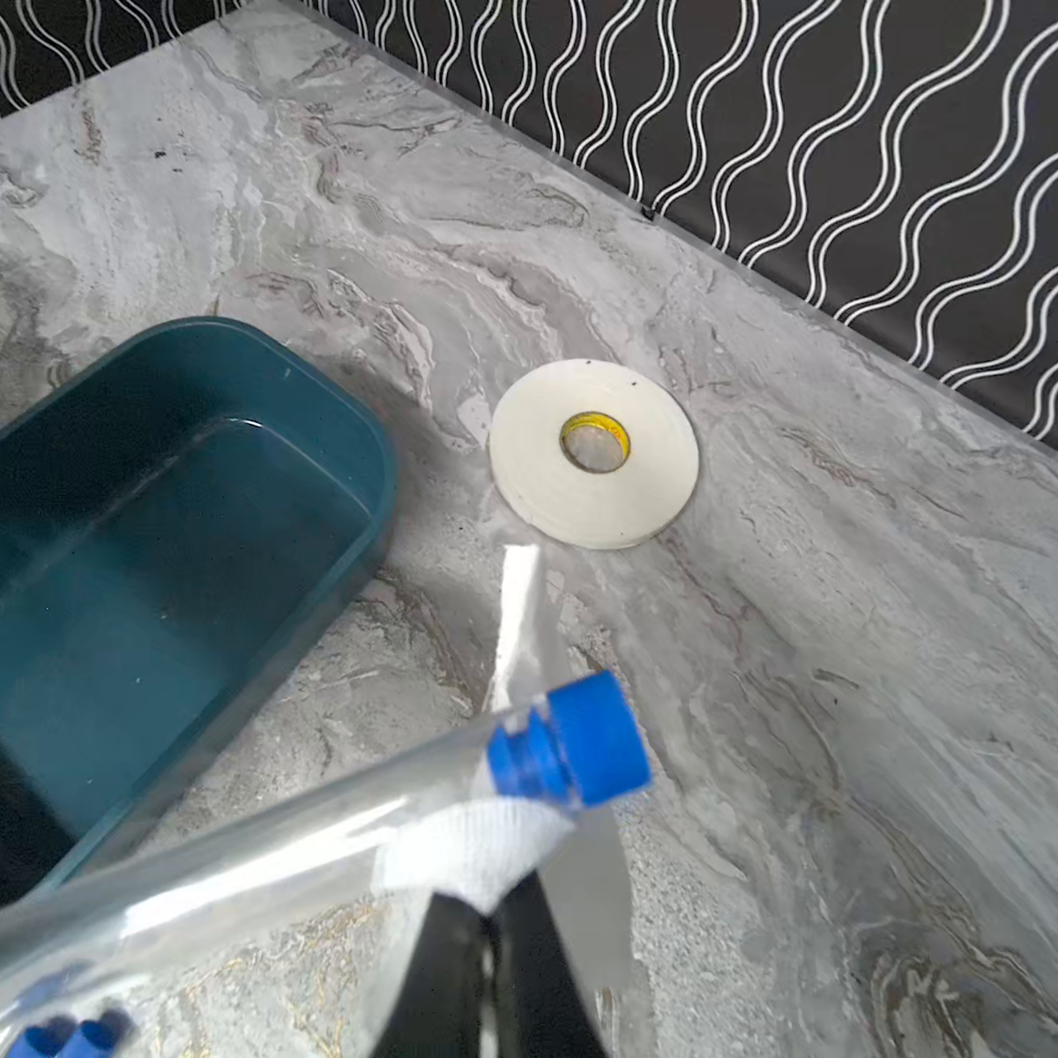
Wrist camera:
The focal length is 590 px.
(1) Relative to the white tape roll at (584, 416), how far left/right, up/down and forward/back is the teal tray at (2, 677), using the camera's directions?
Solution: Left by 288 millimeters / down by 128 millimeters / back by 79 millimeters.
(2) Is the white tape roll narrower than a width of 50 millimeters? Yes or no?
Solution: No.
